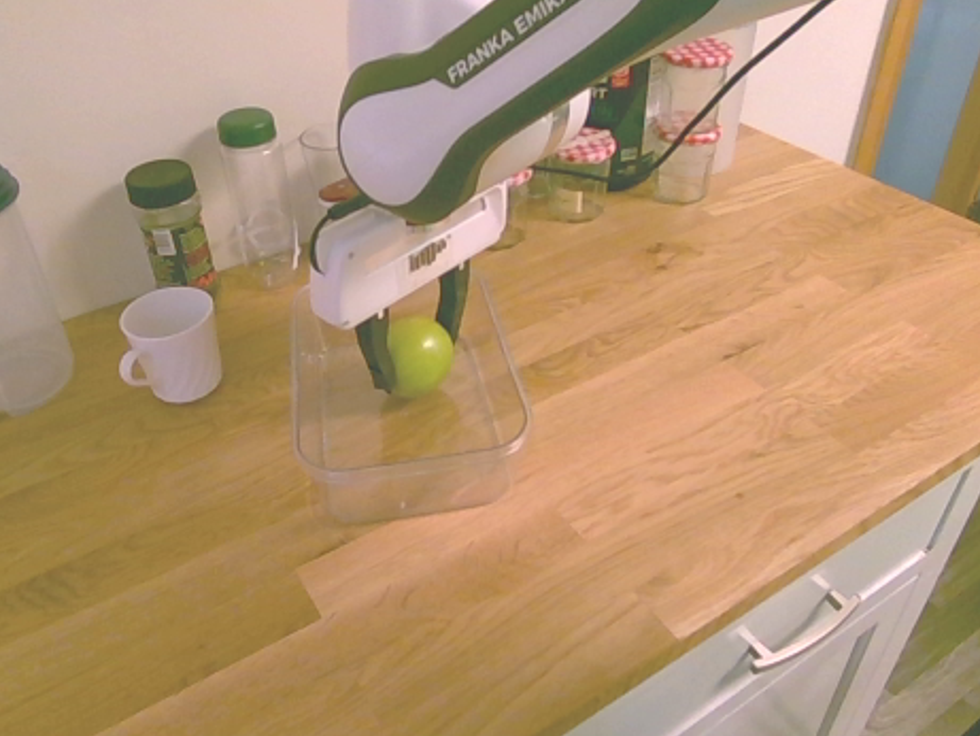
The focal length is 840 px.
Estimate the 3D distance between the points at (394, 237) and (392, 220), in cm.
1.4
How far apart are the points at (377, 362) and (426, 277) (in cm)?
8.6
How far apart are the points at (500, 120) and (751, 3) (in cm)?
12.7
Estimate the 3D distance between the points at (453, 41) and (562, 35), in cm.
6.2
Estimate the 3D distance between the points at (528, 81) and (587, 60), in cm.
3.3
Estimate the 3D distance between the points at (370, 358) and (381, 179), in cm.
26.2
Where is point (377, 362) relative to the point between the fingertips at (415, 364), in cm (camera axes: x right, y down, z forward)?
-3.1, -0.4, -4.6
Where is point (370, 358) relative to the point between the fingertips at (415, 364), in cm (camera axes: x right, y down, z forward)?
-3.7, -0.7, -4.2
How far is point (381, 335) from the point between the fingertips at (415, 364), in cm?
8.2
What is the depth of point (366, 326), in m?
0.683
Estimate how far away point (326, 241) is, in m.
0.602
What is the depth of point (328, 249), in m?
0.605
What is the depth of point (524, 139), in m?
0.500
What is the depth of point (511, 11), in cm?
40.0
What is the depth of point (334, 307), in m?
0.619
